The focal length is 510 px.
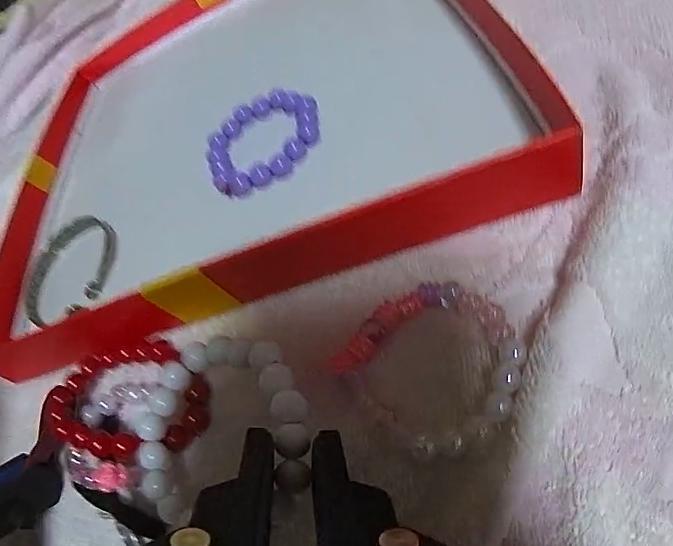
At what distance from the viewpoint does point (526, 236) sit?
0.503 ft

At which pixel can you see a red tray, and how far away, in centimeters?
(359, 225), 15.1 centimeters

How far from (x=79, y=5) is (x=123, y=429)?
0.585 m

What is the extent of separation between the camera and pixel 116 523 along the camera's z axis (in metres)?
0.153

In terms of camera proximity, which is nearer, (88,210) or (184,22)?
(88,210)

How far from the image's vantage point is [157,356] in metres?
0.178

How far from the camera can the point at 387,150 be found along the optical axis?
0.190 meters

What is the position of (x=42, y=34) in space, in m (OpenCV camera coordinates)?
(-0.343, -0.297, 0.483)

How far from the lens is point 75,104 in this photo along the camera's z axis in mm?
331

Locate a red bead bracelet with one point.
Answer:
(80, 431)

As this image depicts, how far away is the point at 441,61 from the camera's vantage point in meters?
0.208

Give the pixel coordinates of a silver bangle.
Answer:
(47, 257)

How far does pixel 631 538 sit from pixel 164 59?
1.209 feet

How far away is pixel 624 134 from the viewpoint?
159 mm

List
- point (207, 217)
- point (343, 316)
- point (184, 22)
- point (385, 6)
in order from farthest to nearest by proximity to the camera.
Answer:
point (184, 22) > point (385, 6) > point (207, 217) > point (343, 316)

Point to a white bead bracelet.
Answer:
(289, 401)

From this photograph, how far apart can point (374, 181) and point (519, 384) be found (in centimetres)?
9.2

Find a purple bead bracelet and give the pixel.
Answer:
(265, 143)

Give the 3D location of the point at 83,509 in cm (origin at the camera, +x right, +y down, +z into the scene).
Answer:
(-9.7, 9.1, 16.2)

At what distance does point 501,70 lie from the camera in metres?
0.192

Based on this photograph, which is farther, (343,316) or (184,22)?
(184,22)

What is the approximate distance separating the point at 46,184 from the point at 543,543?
0.320 metres
